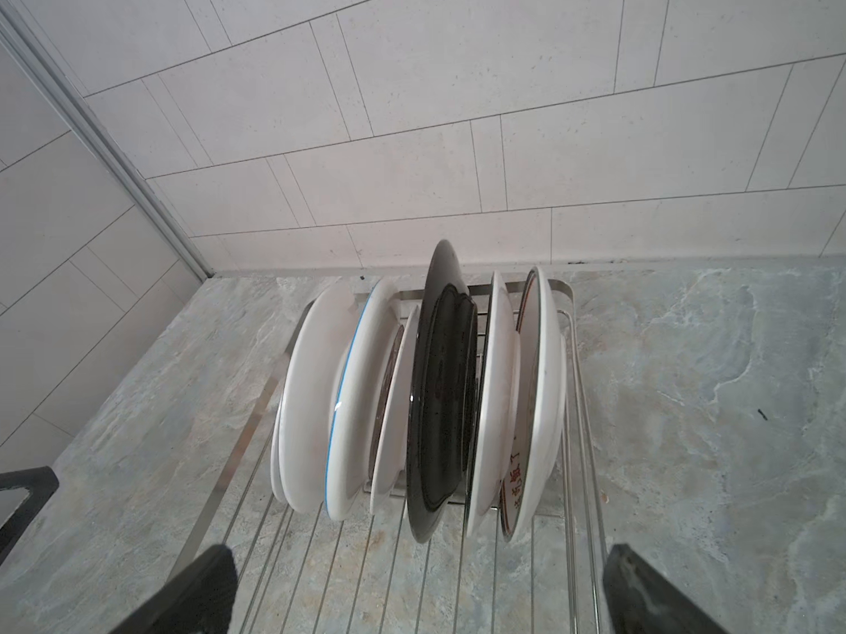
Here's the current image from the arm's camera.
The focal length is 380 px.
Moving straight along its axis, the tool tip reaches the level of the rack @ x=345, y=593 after 16.4 cm.
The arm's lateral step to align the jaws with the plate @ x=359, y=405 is 3.1 cm to the left.
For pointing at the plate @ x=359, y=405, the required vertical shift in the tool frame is down.
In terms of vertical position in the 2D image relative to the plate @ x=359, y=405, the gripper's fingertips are further down.
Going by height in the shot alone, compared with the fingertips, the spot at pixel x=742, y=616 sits lower.
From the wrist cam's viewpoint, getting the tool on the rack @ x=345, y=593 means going down.
